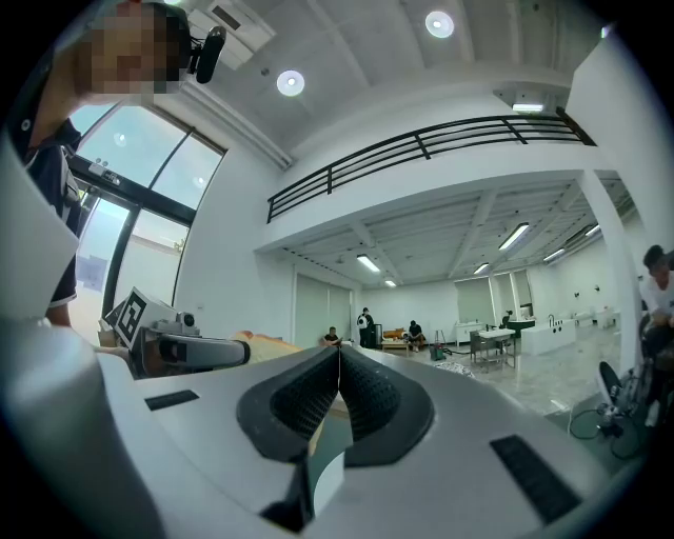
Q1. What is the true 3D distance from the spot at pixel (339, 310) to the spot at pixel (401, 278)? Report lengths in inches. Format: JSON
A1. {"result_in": 101.8}

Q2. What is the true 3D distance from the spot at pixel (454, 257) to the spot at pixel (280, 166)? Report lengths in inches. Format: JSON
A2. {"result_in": 213.1}

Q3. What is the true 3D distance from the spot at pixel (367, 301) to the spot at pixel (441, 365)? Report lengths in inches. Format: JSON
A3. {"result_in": 218.8}

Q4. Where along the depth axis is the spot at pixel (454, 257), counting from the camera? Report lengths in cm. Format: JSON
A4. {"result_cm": 399.0}

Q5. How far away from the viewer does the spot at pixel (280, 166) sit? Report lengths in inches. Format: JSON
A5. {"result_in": 144.0}

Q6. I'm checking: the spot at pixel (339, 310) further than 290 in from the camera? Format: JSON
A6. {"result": false}

